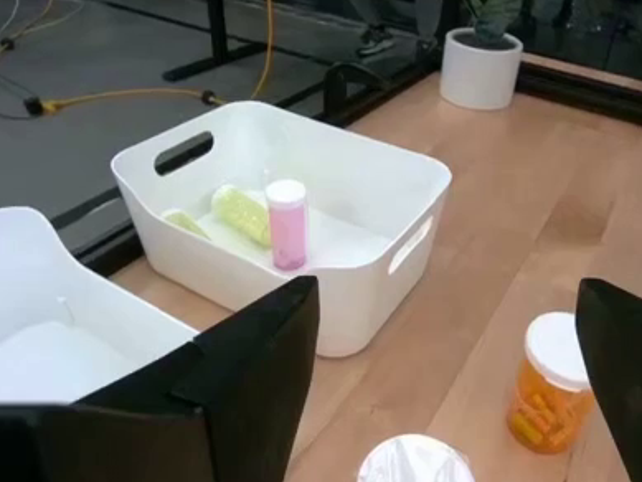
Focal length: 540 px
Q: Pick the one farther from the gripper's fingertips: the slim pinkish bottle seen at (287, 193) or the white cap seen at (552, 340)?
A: slim pinkish bottle
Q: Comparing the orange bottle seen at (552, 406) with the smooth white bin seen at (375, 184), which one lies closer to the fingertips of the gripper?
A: orange bottle
